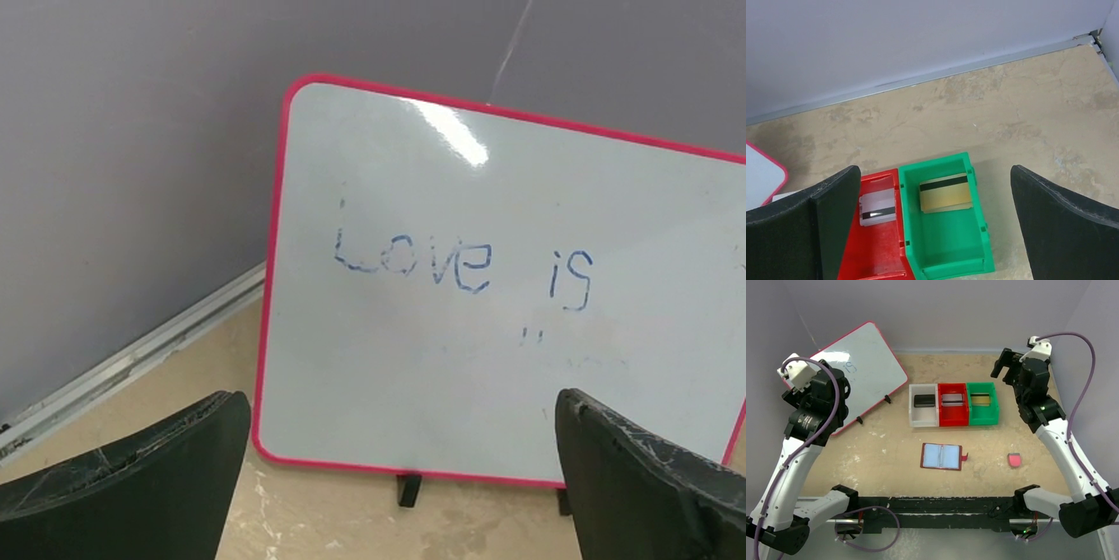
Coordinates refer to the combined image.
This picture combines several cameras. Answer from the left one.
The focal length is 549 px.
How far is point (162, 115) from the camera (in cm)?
36.0
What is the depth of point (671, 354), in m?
0.446
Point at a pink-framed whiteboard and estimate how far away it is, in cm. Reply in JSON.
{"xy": [543, 280], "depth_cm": 41.6}
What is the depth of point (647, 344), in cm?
44.1
